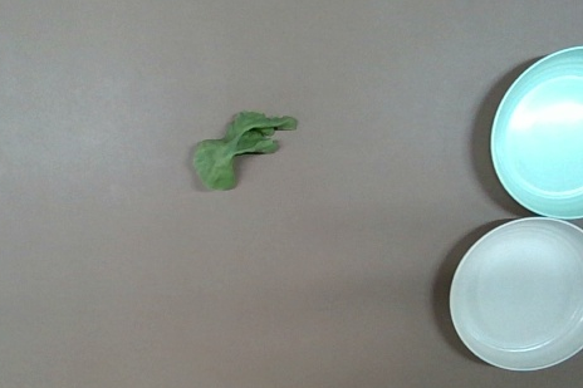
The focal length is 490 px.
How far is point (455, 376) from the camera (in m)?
0.65
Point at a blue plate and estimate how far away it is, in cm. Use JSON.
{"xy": [558, 123], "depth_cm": 58.2}
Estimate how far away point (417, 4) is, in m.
0.57
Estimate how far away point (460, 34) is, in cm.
57.5
